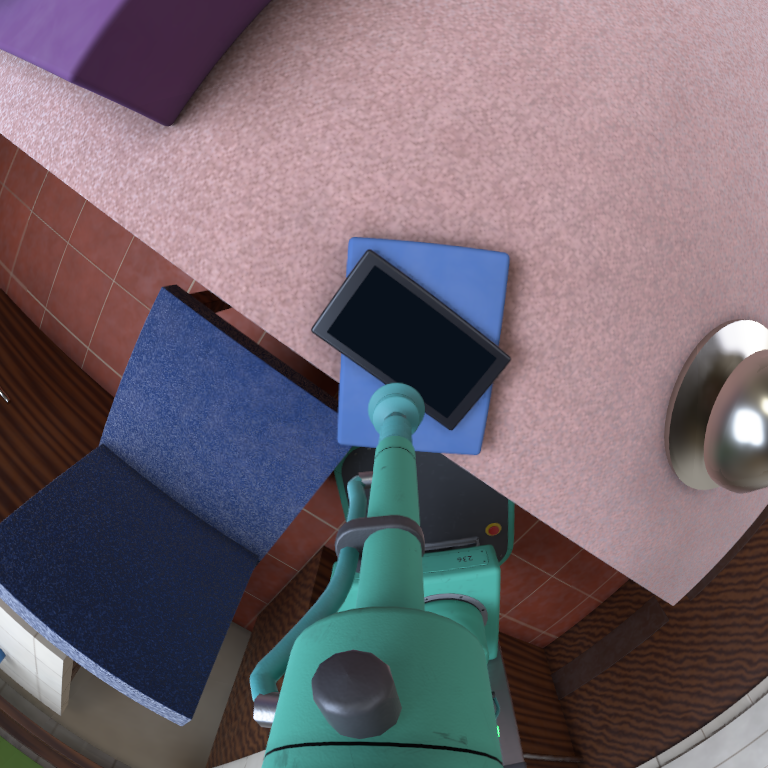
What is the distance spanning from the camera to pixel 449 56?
32.2 centimetres

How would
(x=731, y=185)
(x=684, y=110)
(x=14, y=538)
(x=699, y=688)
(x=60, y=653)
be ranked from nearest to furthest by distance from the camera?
(x=684, y=110) < (x=731, y=185) < (x=14, y=538) < (x=60, y=653) < (x=699, y=688)

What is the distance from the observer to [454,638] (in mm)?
64

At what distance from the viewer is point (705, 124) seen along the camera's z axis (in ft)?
1.04

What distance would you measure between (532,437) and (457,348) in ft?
0.52

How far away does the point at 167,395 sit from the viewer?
761 mm

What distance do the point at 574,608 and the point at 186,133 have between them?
2.15 meters

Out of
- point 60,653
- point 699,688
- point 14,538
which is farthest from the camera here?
point 699,688

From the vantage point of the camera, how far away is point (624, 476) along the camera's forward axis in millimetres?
462

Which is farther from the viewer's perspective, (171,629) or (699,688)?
(699,688)

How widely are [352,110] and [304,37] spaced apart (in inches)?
4.58

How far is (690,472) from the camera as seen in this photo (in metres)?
0.44

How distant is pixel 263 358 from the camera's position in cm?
74.3

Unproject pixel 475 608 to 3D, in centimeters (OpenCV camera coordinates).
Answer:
(16.5, 40.4, 62.8)

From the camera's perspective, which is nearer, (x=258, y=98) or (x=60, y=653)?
(x=258, y=98)

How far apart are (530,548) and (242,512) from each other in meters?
1.15

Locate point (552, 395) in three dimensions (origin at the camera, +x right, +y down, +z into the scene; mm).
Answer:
(194, 13, 431)

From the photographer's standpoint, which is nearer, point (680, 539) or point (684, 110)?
point (684, 110)

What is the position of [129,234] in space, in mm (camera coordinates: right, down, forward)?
(-879, -517, 1119)

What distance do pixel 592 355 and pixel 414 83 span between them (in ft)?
1.18

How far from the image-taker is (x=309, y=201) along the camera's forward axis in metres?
0.38

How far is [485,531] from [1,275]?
2.22 meters

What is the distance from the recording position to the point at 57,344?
124.5 cm
